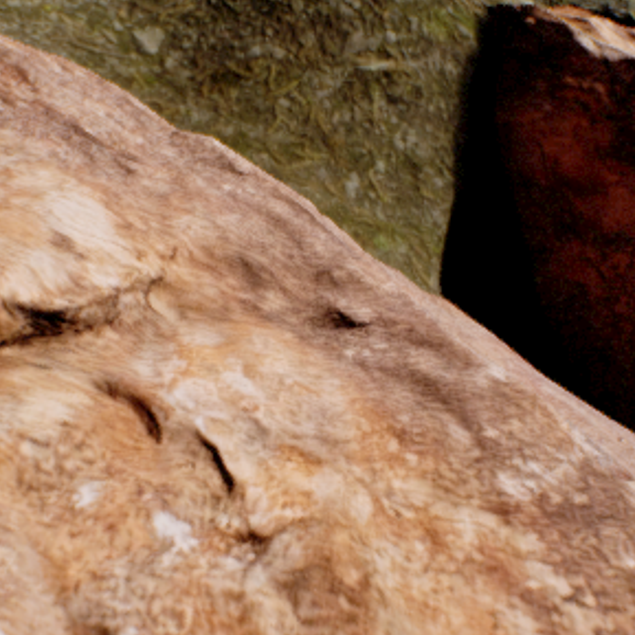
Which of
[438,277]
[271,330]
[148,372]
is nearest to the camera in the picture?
[148,372]

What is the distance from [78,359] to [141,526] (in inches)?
170

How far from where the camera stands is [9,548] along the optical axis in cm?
1141

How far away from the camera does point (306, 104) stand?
2755 centimetres

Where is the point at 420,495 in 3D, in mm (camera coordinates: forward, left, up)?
(14527, -2105, -3696)

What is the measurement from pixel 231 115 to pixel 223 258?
9563mm

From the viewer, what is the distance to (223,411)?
1527 cm

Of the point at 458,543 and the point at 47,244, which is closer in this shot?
the point at 458,543

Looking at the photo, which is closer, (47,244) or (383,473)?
(383,473)

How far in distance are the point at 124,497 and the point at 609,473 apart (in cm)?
1090

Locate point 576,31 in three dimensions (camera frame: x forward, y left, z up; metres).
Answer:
(30.85, -11.05, 12.21)

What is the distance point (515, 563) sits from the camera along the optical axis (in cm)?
1368

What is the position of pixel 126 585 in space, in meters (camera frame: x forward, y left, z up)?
(11.63, 3.24, -4.52)

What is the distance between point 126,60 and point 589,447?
2093 cm

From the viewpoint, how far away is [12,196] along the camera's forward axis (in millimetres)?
16989

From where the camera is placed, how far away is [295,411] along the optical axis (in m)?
15.8

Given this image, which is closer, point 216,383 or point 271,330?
point 216,383

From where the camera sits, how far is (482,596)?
1300cm

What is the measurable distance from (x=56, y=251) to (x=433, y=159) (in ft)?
58.5

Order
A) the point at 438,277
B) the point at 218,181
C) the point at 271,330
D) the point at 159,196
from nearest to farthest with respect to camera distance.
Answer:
the point at 271,330, the point at 159,196, the point at 218,181, the point at 438,277

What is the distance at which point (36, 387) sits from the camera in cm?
1388

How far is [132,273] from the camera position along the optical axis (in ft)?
56.2

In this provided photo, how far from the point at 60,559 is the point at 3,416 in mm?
3033
